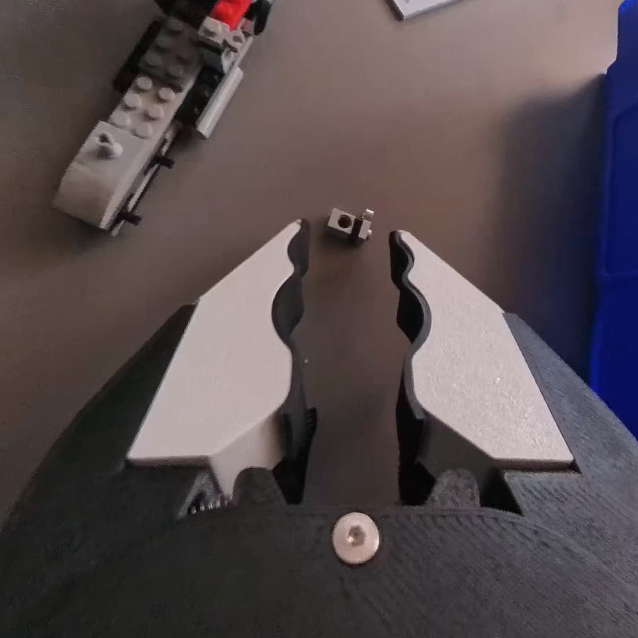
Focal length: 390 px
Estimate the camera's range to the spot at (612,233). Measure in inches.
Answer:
5.6 in
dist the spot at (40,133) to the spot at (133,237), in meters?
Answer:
0.051 m
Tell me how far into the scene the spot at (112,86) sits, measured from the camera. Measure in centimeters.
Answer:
13.9 cm
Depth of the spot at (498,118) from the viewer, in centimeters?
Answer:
17.2 cm
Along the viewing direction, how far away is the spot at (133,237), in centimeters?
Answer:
15.0 cm
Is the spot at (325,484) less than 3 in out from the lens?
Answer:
no
